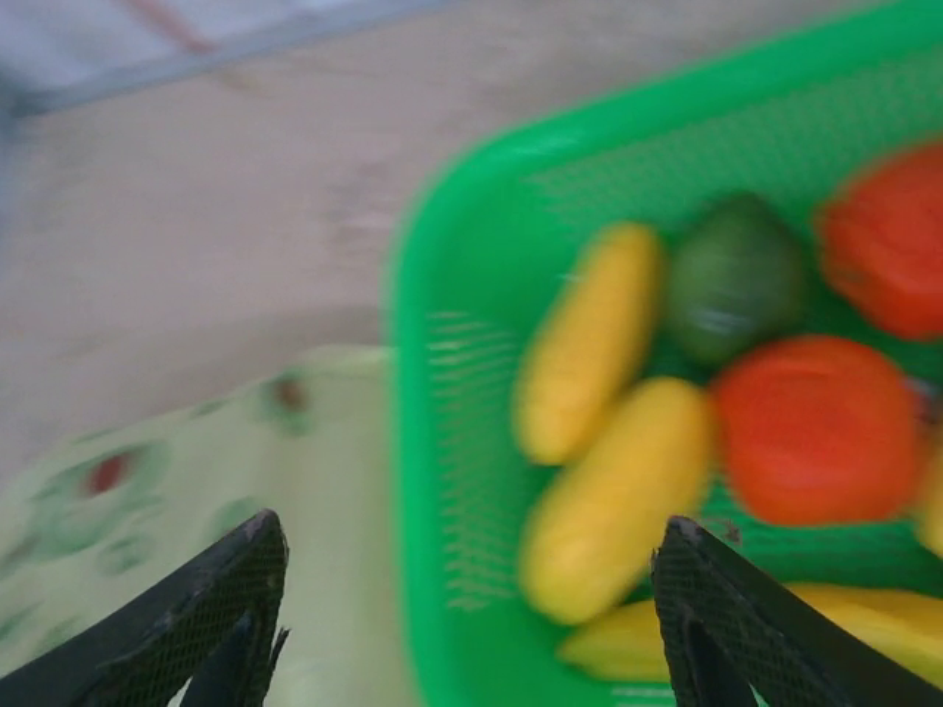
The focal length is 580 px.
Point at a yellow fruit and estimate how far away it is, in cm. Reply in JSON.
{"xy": [591, 342], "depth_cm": 26.5}
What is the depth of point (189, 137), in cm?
51.1
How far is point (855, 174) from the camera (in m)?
0.249
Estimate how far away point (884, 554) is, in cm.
24.1
